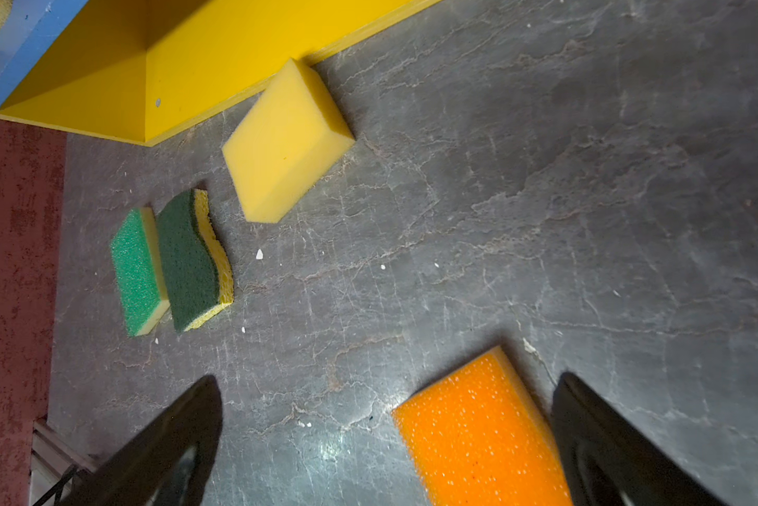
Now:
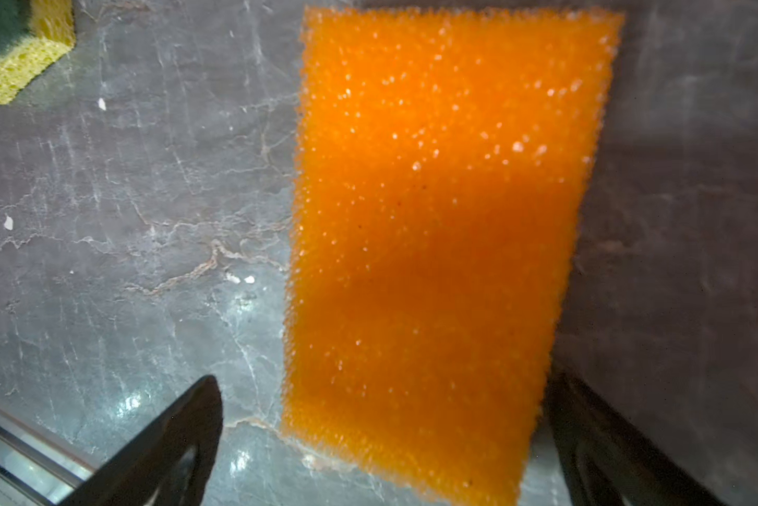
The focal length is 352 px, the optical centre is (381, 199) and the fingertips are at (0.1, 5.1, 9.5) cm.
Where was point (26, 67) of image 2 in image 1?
[212, 314]
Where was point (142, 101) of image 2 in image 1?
[261, 329]
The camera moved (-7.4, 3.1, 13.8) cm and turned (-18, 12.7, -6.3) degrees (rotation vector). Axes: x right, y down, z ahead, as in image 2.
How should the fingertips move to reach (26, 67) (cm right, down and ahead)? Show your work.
Same point in image 1: (212, 314)
Lens distortion: small, but non-square pixels can throw off triangulation
Depth: about 14.9 cm
Right of the camera: about -15.1 cm
Down from the camera: about -5.2 cm
From the fingertips = (right, down, depth) - fingertips = (-15.1, -5.2, 14.9) - (0.1, 5.1, 9.5) = (-15.2, -10.3, 5.4) cm
If I closed now, would that point be between the fingertips? no
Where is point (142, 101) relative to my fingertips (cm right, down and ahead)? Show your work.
Same point in image 1: (261, 329)
Lens distortion: small, but non-square pixels can throw off triangulation
Depth: about 13.9 cm
Right of the camera: about -9.5 cm
Down from the camera: about -3.6 cm
From the fingertips = (right, down, depth) - fingertips = (-9.5, -3.6, 13.9) - (0.1, 5.1, 9.5) = (-9.6, -8.7, 4.4) cm
If I closed now, would that point be between the fingertips? no
